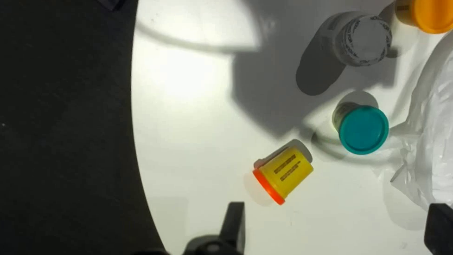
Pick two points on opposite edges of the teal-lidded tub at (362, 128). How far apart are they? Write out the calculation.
Real size ≈ 5.1 cm
Opposite edges: (354, 153), (364, 104)
Apparent size = sqrt((364 - 354)^2 + (153 - 104)^2) = 50 px
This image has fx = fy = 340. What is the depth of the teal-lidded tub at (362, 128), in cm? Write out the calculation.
Depth = focal length * real size / apparent size = 340 * 5.1 / 50 = 34.7 cm
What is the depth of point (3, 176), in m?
1.14
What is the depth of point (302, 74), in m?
0.37
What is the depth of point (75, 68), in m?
1.04
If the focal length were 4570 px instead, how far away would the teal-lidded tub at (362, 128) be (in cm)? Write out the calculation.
Depth = focal length * real size / apparent size = 4570 * 5.1 / 50 = 466.1 cm
